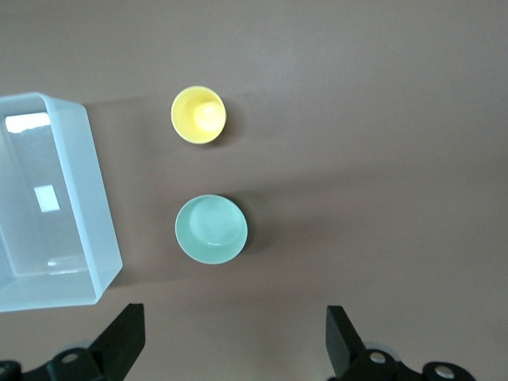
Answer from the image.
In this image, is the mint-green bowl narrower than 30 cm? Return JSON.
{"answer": true}
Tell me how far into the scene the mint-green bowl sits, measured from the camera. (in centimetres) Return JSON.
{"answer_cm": 55.2}
